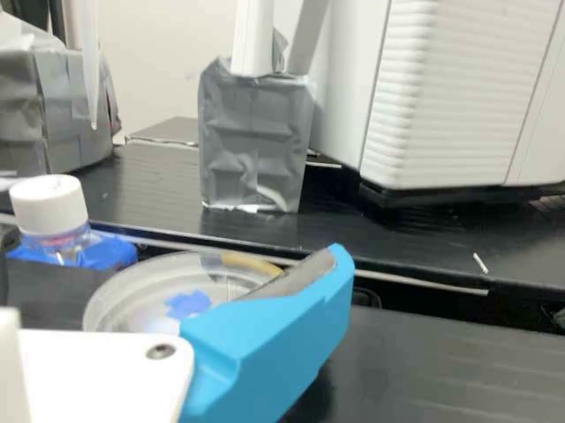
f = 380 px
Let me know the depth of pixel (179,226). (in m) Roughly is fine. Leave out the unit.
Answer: 0.31
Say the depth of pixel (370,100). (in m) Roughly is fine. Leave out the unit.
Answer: 0.31
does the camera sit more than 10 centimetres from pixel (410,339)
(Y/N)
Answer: Y
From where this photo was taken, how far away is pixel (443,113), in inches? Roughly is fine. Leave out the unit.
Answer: 11
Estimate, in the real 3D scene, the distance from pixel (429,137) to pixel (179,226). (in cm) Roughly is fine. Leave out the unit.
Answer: 21
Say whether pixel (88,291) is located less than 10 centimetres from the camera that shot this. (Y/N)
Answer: N
